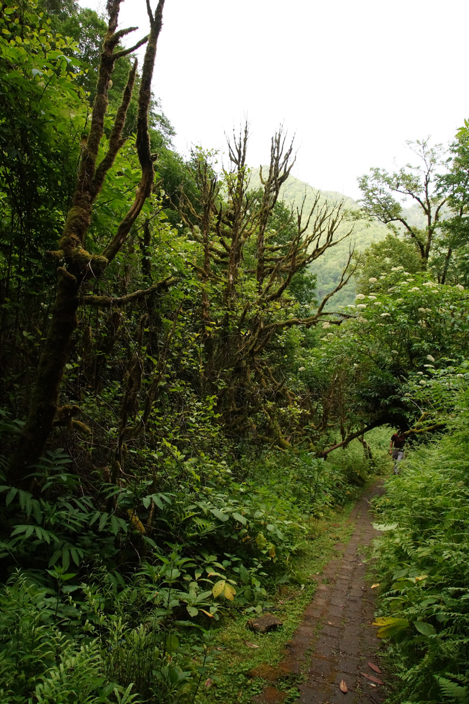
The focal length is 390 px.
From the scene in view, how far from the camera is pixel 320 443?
10.6 m

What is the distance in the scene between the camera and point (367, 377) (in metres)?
10.1

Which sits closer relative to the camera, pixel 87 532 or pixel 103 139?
pixel 87 532

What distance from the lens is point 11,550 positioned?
257cm

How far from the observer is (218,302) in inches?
327

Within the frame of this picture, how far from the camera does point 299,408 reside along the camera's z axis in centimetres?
877

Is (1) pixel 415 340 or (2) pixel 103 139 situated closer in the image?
(2) pixel 103 139

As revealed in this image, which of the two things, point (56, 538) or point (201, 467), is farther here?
point (201, 467)

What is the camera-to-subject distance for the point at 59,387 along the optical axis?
300cm

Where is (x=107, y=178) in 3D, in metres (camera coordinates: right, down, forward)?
(-1.28, -1.75, 3.94)

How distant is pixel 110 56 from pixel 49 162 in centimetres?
104

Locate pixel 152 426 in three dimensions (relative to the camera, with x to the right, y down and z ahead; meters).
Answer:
(-0.94, 0.85, 4.46)

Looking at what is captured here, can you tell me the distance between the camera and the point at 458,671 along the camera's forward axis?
87.3 inches

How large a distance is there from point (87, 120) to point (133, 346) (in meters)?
2.13

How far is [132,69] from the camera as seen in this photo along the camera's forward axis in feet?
11.4

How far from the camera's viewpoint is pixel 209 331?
598 cm

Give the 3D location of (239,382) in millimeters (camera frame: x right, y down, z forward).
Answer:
(107, 621, 7883)

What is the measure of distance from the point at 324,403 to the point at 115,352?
6707 mm

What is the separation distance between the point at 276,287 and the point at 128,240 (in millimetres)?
7647

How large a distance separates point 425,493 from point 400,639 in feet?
5.36

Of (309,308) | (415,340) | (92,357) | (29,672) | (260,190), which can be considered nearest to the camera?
(29,672)

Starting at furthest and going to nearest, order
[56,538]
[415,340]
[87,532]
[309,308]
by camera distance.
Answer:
[309,308], [415,340], [87,532], [56,538]

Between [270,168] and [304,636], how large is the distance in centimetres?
856
